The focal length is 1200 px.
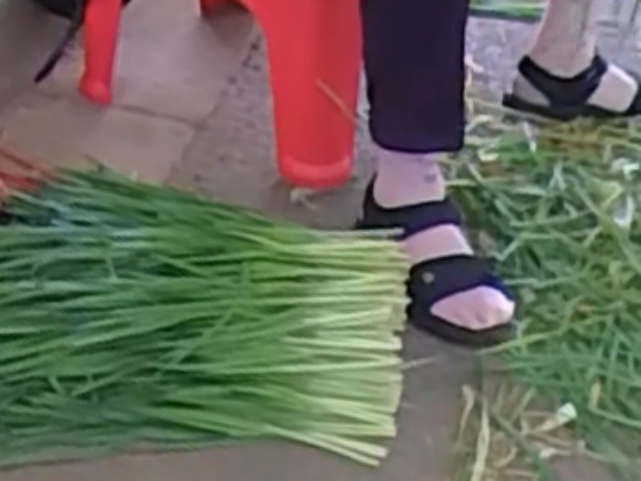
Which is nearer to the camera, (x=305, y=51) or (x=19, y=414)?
(x=19, y=414)

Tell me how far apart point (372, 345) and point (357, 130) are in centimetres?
45.5

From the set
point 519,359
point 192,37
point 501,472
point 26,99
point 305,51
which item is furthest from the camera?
point 192,37

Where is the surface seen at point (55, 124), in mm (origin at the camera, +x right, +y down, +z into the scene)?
(-348, -152, 1561)

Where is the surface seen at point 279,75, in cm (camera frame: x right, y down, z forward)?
(-5.0, -20.0, 145.0)

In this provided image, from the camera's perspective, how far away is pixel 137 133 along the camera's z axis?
1.53m

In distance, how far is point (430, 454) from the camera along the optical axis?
1.08m

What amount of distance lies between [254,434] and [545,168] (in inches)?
20.84

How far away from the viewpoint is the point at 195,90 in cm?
160.0

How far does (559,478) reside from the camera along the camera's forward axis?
1.04 m

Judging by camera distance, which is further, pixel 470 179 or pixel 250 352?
pixel 470 179

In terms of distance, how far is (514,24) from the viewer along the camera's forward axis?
70.09 inches

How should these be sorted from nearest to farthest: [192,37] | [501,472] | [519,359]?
[501,472] → [519,359] → [192,37]

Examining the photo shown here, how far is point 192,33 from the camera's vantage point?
68.39 inches

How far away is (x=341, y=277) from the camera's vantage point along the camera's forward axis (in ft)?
3.58

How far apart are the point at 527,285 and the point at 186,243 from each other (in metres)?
0.35

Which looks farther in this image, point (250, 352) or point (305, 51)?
point (305, 51)

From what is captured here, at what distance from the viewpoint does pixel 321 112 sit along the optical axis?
4.655 ft

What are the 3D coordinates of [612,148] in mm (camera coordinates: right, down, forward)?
(357, -113, 1480)

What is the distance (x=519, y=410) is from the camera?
109.1 centimetres

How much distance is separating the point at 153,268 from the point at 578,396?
41.1 centimetres

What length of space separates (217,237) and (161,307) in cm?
10.9

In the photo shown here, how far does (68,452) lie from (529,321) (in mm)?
460
